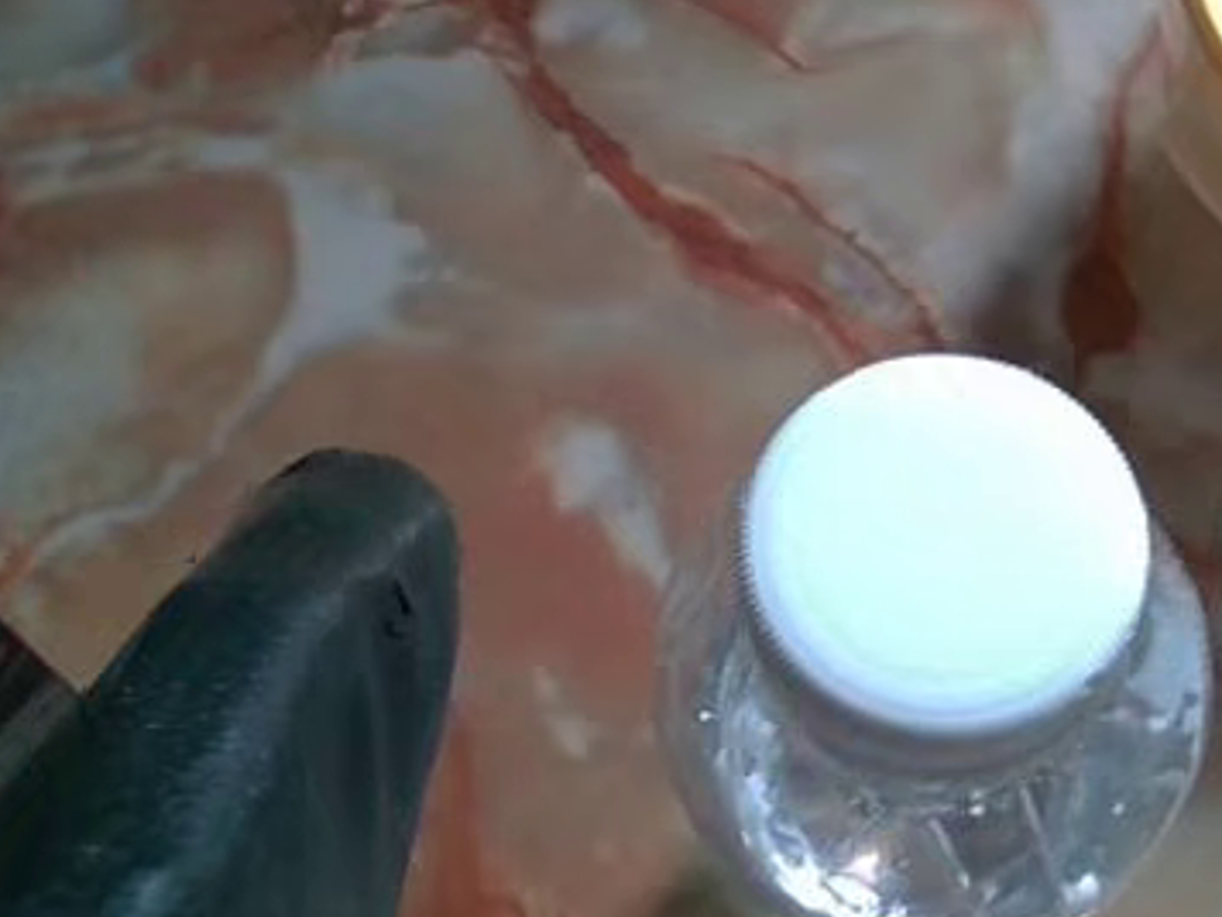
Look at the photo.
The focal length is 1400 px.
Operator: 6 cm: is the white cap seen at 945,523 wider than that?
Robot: No.
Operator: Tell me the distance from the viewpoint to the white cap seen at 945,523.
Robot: 9.5 cm.
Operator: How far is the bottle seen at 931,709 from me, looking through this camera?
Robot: 9.1 cm.
